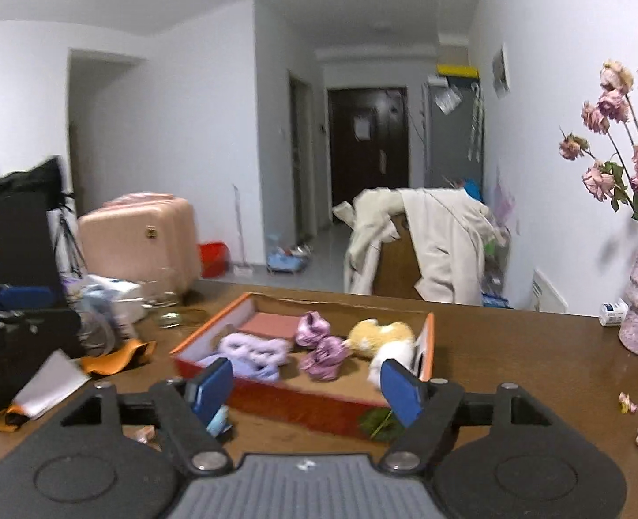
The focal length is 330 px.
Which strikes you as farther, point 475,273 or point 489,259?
point 489,259

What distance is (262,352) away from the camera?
0.459 metres

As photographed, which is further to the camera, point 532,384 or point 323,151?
point 323,151

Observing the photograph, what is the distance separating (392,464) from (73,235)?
2.814m

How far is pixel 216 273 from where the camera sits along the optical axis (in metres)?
3.057

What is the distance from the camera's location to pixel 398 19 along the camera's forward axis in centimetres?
286.5

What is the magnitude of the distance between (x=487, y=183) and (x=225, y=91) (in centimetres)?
247.2

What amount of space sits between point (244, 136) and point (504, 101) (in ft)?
7.063

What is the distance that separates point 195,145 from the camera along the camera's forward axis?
290.7 centimetres

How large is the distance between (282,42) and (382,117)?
1936 mm

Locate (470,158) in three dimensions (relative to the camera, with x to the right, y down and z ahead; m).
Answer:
(1.395, -0.951, 2.717)

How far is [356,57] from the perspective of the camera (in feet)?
13.184

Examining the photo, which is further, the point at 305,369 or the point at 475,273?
the point at 475,273

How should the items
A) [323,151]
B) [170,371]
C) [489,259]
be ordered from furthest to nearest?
[323,151] → [489,259] → [170,371]

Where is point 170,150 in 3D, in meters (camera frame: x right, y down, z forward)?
(-1.494, -1.137, 2.991)

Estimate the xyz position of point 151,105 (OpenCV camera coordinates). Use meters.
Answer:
(-1.752, -1.684, 2.897)

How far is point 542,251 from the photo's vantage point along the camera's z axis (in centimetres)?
127.4

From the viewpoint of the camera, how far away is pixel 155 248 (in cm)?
66.2

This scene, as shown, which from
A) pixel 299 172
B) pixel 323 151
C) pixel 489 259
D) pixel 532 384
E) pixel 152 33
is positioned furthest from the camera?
pixel 323 151

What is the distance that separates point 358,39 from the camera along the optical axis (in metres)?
3.637

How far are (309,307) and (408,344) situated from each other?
7.48 inches

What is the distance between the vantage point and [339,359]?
45.2cm

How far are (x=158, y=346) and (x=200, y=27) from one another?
329.6 centimetres
